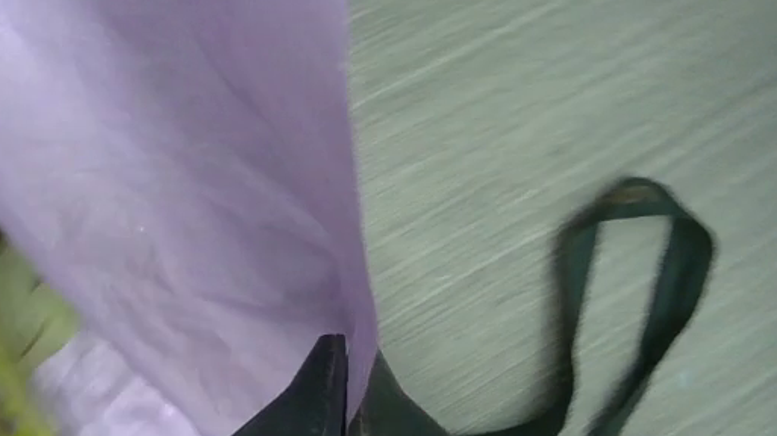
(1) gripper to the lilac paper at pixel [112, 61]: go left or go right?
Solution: left
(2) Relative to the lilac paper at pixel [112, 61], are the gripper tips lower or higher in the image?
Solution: lower
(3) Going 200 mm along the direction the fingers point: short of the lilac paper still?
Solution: no
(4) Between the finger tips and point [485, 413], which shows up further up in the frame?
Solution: the finger tips
